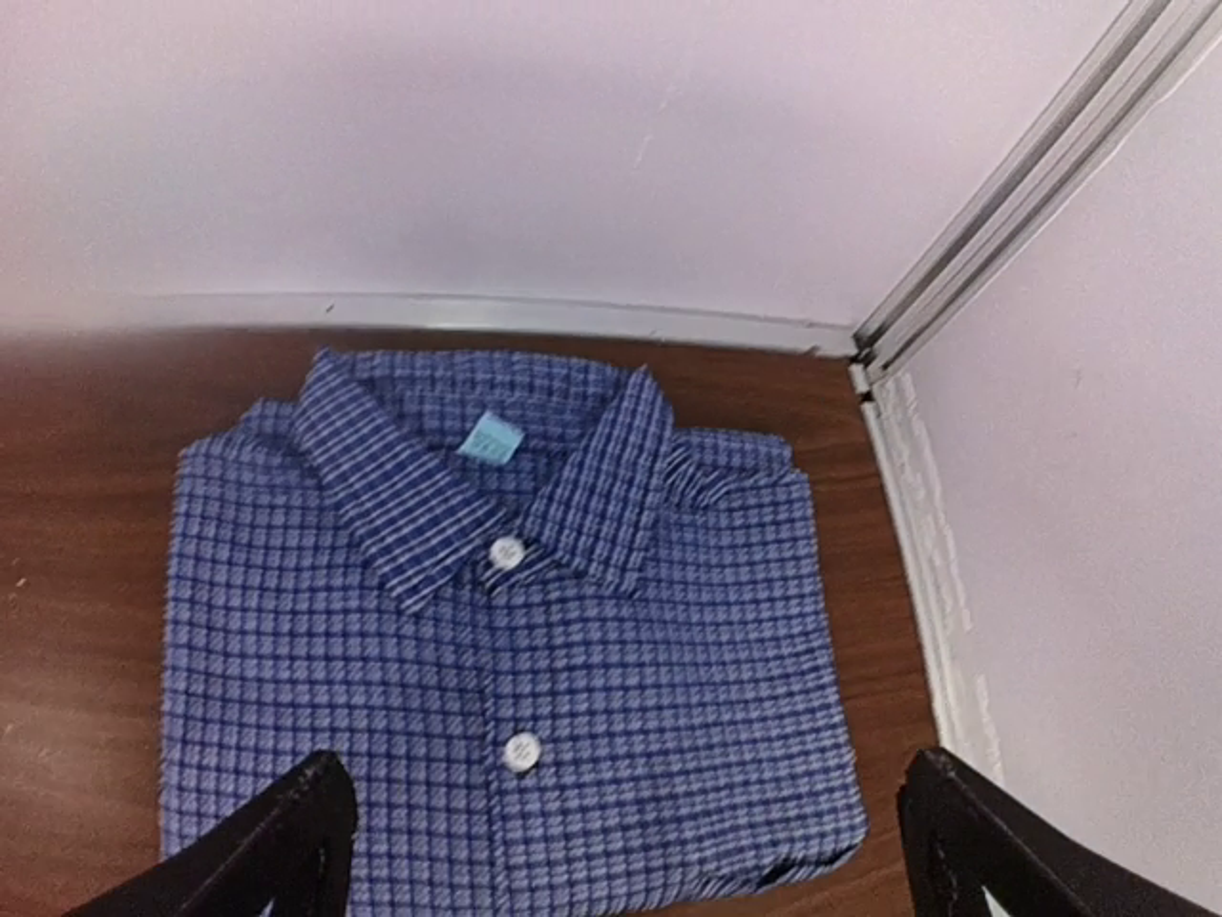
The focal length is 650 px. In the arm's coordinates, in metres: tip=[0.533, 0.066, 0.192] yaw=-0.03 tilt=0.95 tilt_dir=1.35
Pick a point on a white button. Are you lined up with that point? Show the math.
White button: at (524, 749)
Going straight down, the gripper lands at: (534, 791)
Gap right in the image ≈ -0.003 m
Gap up in the image ≈ 0.015 m
Image right, in the arm's axes = (cos(yaw), sin(yaw)) = (cos(-0.03), sin(-0.03)) = (1.000, -0.030)
Image up, in the arm's axes = (-sin(yaw), cos(yaw)) = (0.030, 1.000)
Move = gap right · image right + gap up · image up = -0.003 · (1.000, -0.030) + 0.015 · (0.030, 1.000) = (-0.003, 0.015) m
Target = tip + move = (0.533, 0.066) + (-0.003, 0.015) = (0.530, 0.081) m
Length of the move = √((-0.003)² + 0.015²) = 0.015 m
Lined up (within 0.02 m)? 0.015 < 0.02, so yes
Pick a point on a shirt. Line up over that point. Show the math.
Shirt: at (558, 654)
Going straight down, the gripper lands at: (534, 791)
Gap right in the image ≈ 0.008 m
Gap up in the image ≈ 0.052 m
Image right, in the arm's axes = (cos(yaw), sin(yaw)) = (cos(-0.03), sin(-0.03)) = (1.000, -0.030)
Image up, in the arm's axes = (-sin(yaw), cos(yaw)) = (0.030, 1.000)
Move = gap right · image right + gap up · image up = 0.008 · (1.000, -0.030) + 0.052 · (0.030, 1.000) = (0.010, 0.052) m
Target = tip + move = (0.533, 0.066) + (0.010, 0.052) = (0.543, 0.118) m
Length of the move = √(0.010² + 0.052²) = 0.053 m
Lined up already (within 0.02 m)? 0.053 ≥ 0.02, so no
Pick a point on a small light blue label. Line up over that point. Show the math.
Small light blue label: at (493, 440)
Going straight down, the gripper lands at: (534, 791)
Gap right in the image ≈ -0.023 m
Gap up in the image ≈ 0.138 m
Image right, in the arm's axes = (cos(yaw), sin(yaw)) = (cos(-0.03), sin(-0.03)) = (1.000, -0.030)
Image up, in the arm's axes = (-sin(yaw), cos(yaw)) = (0.030, 1.000)
Move = gap right · image right + gap up · image up = -0.023 · (1.000, -0.030) + 0.138 · (0.030, 1.000) = (-0.019, 0.139) m
Target = tip + move = (0.533, 0.066) + (-0.019, 0.139) = (0.514, 0.205) m
Length of the move = √((-0.019)² + 0.139²) = 0.140 m
Lined up already (within 0.02 m)? 0.140 ≥ 0.02, so no
